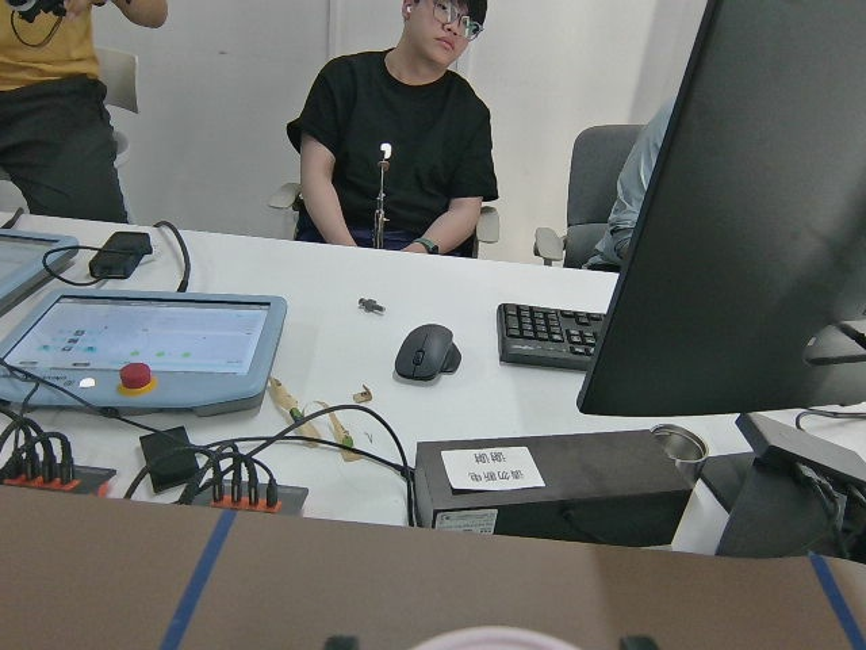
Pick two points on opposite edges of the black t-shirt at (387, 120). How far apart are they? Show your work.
True size ≈ 39.5 cm
Edges: (356, 55), (434, 219)
Apparent size = √((434 - 356)² + (219 - 55)²) = 182 px
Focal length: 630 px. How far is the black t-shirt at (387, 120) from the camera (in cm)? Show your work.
Distance from the camera = focal length · true size / apparent size = 630 · 39.5 / 182 = 136.7 cm
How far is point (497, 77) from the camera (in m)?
2.08
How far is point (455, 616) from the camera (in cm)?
37.0
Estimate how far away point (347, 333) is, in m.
0.82
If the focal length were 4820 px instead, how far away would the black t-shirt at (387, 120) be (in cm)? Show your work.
Distance from the camera = focal length · true size / apparent size = 4820 · 39.5 / 182 = 1046.1 cm
